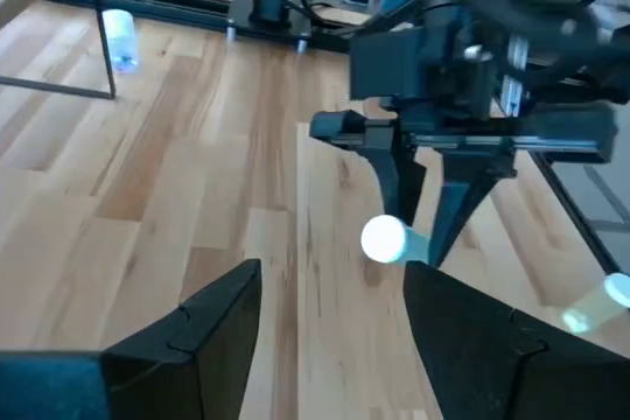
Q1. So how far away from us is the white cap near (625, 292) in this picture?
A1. 27.8 centimeters

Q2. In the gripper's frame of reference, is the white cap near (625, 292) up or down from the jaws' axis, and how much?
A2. down by 9.5 centimeters

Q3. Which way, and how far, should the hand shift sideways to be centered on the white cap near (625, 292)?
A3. right by 22.8 centimeters

